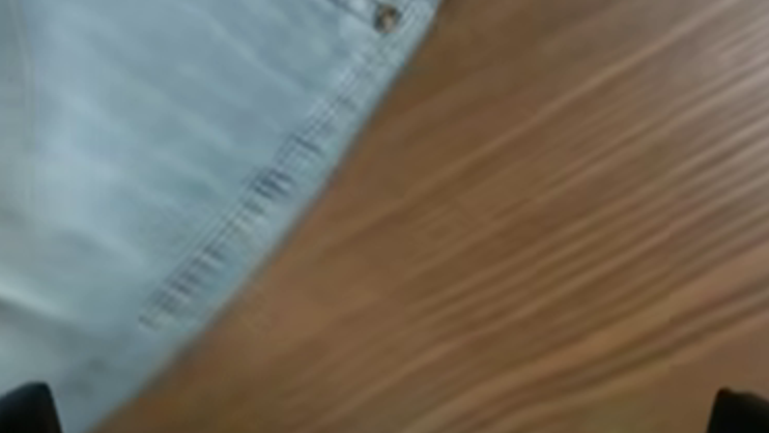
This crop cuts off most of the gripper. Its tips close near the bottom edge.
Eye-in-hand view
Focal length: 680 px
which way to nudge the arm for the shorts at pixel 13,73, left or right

left

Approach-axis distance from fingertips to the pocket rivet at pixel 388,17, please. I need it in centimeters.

approx. 16.1 cm

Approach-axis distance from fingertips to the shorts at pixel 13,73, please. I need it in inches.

approx. 6.1 in

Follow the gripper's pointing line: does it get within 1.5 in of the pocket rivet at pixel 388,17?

yes

